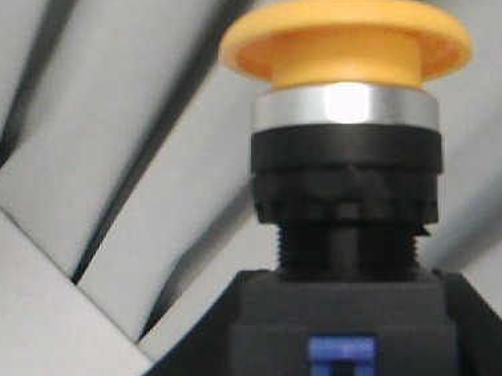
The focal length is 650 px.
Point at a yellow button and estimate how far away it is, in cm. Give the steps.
Location: (388, 40)
Endpoints: (220, 42), (470, 40)
Span in the image = √((470 - 220)² + (42 - 40)²) = 250 px
True span ≈ 4.0 cm
Depth = focal length · true span / span in the image = 650 · 4.0 / 250 = 10.4 cm
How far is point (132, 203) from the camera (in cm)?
51.5
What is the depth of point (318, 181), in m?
0.093
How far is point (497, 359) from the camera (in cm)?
8.3
